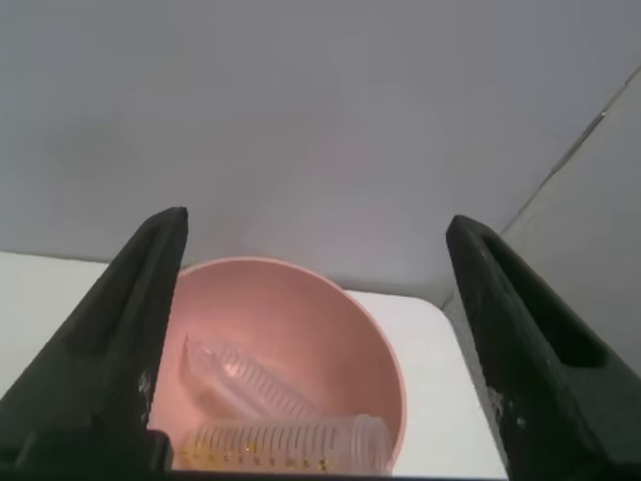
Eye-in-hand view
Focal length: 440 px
Prompt: Checking: how far is the pink bowl seen at (370, 361) from my camera right now? Roughly is fine. Say it as you would aloud.
Response: Twenty-five centimetres

Prompt: So how far away from us is the surface at (218, 210) in this picture? Roughly is fine. Say it as you would aloud.
Response: Thirty centimetres

Prompt: Camera distance of the surface at (253, 352)? Roughly is fine. Say it as you would aloud.
Response: Twenty-seven centimetres

Prompt: I'd like to know the distance between the surface at (253, 352) and the pink bowl seen at (370, 361). Roughly is fine. Say it as you would aloud.
Response: Seven centimetres

Prompt: What is the range offset of the surface at (446, 424) behind the surface at (330, 326)? Roughly is fine. Say it as you would aloud.
Response: Five centimetres

Prompt: How far is the surface at (453, 210) located from the surface at (330, 326)? Roughly is fine. Say it as you would aloud.
Response: Thirteen centimetres

Prompt: please estimate depth for the surface at (418, 231)
Roughly is fine. Say it as you would aloud.
Response: Thirty-four centimetres

Prompt: Say the depth of the surface at (453, 210). Roughly is fine. Say it as you would aloud.
Response: Thirty-three centimetres

